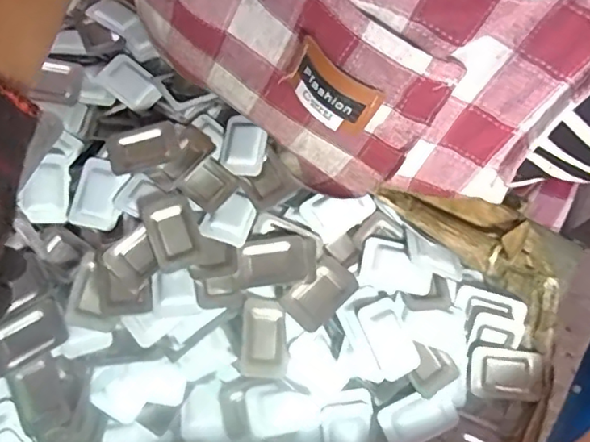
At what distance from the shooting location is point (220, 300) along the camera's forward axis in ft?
1.022

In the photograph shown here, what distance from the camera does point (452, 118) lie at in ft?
0.805

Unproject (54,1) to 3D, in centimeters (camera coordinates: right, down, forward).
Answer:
(-13.0, -11.9, 31.5)

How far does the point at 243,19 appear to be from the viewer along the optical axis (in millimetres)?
258

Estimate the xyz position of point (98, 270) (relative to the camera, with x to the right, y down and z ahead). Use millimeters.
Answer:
(-104, 26, 311)

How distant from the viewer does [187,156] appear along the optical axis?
0.342m

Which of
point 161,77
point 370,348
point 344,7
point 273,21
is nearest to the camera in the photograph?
point 344,7

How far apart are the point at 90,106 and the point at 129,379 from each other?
0.173 meters

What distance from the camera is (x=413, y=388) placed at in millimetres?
310

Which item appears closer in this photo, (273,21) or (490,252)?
(273,21)

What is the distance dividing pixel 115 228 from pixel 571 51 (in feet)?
0.808

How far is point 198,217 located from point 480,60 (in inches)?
6.94

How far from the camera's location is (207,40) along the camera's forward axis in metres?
0.278

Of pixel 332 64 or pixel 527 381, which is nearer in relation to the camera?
pixel 332 64

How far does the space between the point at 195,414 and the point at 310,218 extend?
125 millimetres

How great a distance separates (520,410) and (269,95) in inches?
8.55

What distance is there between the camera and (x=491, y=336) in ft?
1.054

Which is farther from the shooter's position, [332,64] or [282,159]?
[282,159]

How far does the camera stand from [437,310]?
320 millimetres

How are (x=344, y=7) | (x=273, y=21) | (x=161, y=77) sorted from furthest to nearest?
(x=161, y=77) → (x=273, y=21) → (x=344, y=7)

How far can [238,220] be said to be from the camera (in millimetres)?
323

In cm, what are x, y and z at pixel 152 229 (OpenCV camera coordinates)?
(-7.8, 0.5, 31.8)
